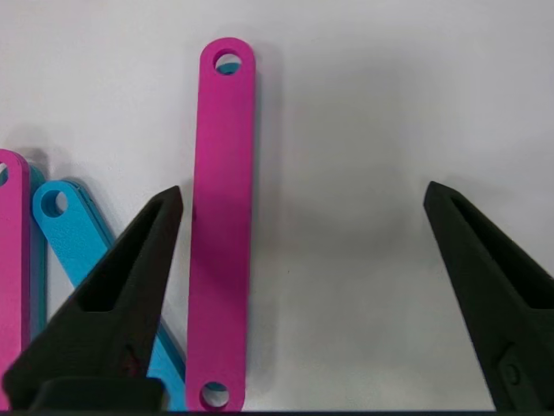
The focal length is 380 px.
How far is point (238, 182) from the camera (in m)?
0.129
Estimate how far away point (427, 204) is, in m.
0.125
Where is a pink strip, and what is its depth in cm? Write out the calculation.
Location: (224, 146)
Opposite edges: (192, 223), (250, 225)
Size in pixels = sqrt((250 - 192)^2 + (225 - 223)^2) = 58 px
Real size: about 2.0 cm
Depth = focal length * real size / size in pixels = 380 * 2.0 / 58 = 13.1 cm
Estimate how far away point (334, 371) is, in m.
0.132
